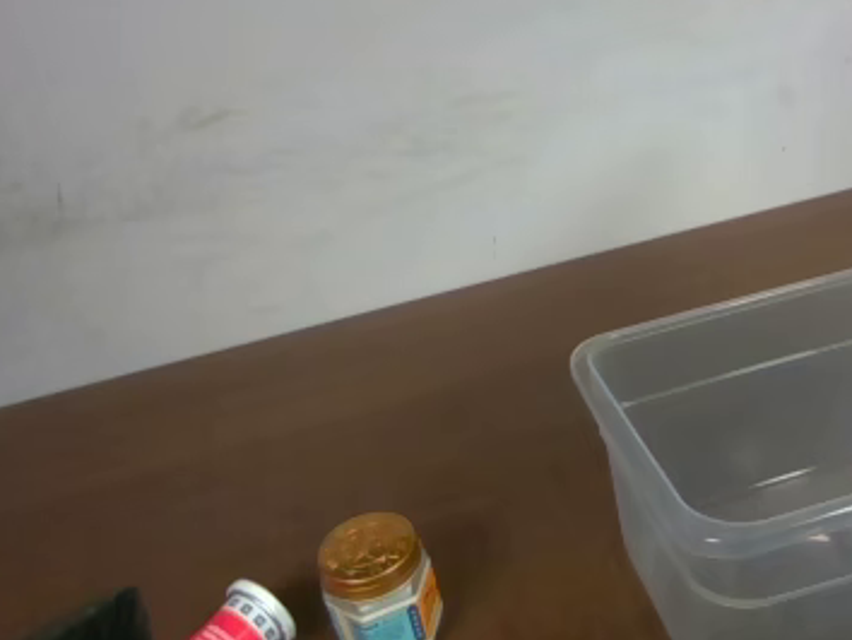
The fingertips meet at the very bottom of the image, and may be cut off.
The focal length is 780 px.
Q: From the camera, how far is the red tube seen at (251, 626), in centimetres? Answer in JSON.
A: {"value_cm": 30.8}
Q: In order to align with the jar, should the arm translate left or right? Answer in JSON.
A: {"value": "left"}
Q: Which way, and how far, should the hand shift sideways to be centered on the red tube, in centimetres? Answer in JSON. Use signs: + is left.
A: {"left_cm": 11.4}
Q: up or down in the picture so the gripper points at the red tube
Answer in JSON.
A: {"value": "down"}
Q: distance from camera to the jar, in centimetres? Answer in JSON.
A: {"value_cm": 29.5}
